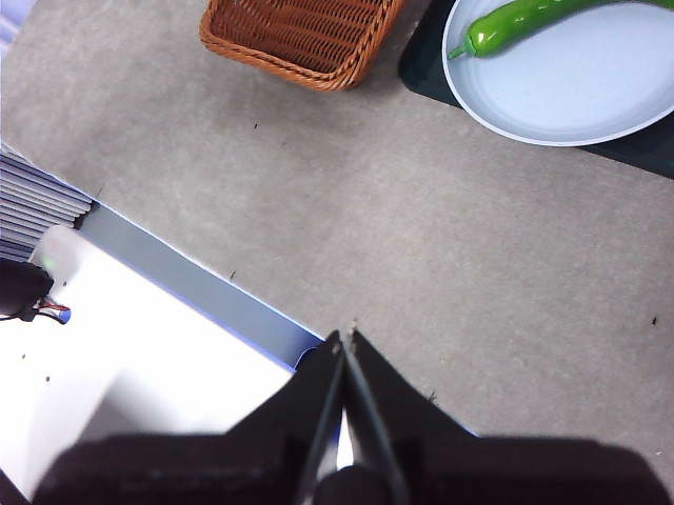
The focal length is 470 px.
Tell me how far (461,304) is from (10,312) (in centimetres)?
48.6

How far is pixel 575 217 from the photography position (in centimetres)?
35.8

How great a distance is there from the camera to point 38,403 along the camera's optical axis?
0.506m

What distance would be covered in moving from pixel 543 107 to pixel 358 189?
16.6 cm

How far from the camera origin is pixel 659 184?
342 millimetres

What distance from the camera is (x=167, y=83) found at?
0.563 meters

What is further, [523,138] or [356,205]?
[356,205]

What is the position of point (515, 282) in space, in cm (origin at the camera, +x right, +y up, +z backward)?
(12.9, -2.4, -36.2)

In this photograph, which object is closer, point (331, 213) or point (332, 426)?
point (332, 426)

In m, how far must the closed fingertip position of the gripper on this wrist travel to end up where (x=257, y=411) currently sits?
0.040

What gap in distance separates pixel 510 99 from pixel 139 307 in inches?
17.40

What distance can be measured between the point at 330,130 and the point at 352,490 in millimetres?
421

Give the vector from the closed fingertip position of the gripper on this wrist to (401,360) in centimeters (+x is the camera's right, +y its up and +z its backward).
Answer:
(4.4, -5.8, -25.6)

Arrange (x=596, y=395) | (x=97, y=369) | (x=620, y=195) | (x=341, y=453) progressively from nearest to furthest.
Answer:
(x=341, y=453)
(x=596, y=395)
(x=620, y=195)
(x=97, y=369)

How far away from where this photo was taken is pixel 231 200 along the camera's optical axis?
1.590ft

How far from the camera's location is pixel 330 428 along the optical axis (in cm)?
9.6

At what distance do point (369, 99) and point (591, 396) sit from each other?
31.1 cm

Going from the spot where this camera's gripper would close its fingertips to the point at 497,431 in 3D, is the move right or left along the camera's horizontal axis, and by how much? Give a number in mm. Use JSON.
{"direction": "right", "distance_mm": 108}

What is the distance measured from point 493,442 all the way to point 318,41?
490 mm

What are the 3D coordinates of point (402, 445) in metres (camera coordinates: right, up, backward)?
(0.008, -0.028, -0.069)

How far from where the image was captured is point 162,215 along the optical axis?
20.21 inches

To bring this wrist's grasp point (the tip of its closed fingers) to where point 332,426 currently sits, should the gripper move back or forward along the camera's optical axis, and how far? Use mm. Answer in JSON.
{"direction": "back", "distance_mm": 23}

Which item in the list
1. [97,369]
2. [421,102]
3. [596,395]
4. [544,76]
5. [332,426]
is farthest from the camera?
[97,369]

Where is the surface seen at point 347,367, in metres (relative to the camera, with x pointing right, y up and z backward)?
(0.000, -0.027, -0.110)

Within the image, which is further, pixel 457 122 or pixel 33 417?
pixel 33 417

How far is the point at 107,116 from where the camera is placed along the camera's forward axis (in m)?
0.589

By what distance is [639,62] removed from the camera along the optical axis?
361mm
